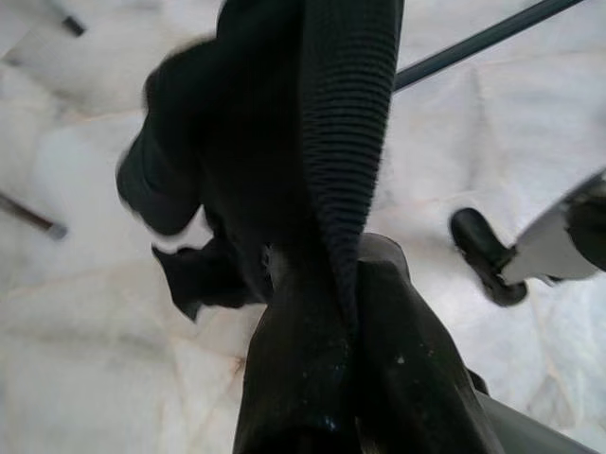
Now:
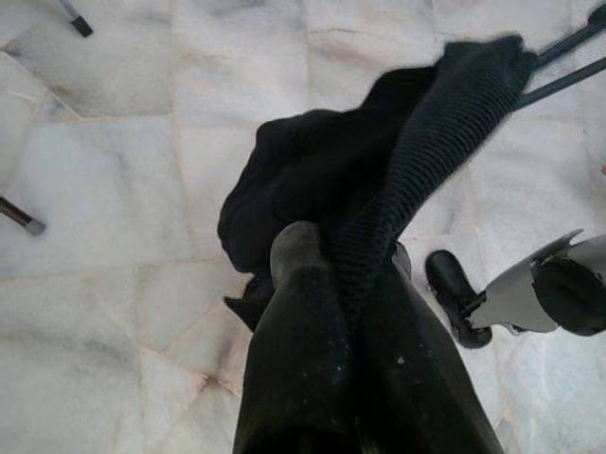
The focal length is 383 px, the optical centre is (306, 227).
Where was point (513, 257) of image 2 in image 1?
[543, 207]
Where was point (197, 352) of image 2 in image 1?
[227, 336]
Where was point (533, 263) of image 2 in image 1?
[565, 206]
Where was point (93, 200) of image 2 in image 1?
[108, 198]
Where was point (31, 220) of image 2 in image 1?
[52, 225]
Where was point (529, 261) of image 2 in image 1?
[559, 204]
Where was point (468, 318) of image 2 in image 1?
[500, 274]
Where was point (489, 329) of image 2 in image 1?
[523, 284]
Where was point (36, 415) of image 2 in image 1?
[84, 409]
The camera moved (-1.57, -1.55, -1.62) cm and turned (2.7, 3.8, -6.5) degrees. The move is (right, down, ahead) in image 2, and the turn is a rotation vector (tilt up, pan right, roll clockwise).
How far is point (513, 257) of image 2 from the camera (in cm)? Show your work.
Same point in image 1: (543, 207)
Lens distortion: small
Without the rotation = (543, 207) rotated by (-2.7, -3.8, 6.5) degrees = (509, 250)
Disparity in y = 250 - 257 = -7 px, too small to triangulate
Depth ≈ 73.3 cm
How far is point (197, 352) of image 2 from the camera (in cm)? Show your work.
Same point in image 1: (227, 336)
Lens distortion: small
Without the rotation = (227, 336) rotated by (-2.7, -3.8, 6.5) degrees = (185, 346)
Disparity in x = 185 - 197 = -12 px
Pixels from centre = 185 - 306 = -121 px
Depth = (focal length * move right - pixels from centre * move ahead) / disparity = (383 * (-1.57) - (-121) * (-1.62)) / (-12) = (-601.31 - 196.02) / (-12) = -797.33 / (-12) = 66.4 cm
